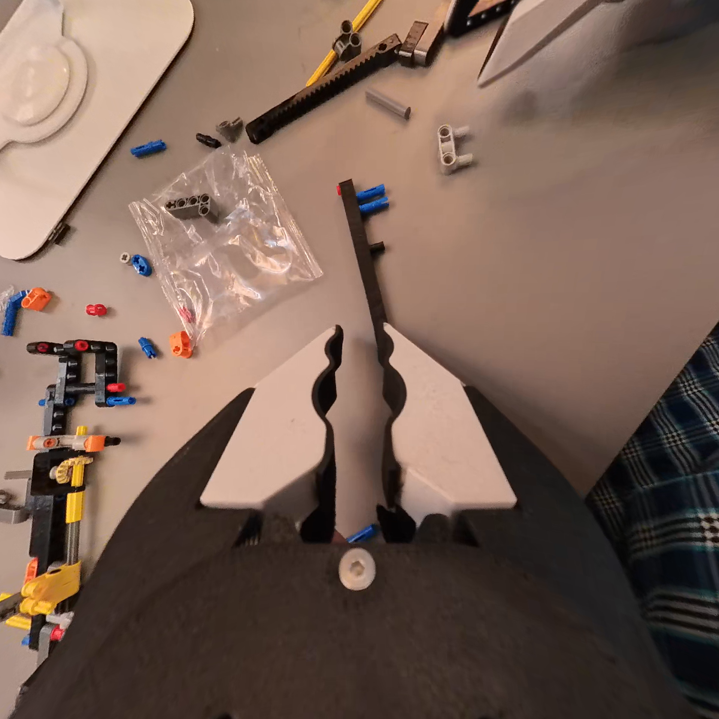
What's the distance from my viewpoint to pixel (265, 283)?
around 0.178 m
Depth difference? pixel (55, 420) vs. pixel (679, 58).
around 0.041 m
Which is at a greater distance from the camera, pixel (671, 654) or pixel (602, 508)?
pixel (602, 508)
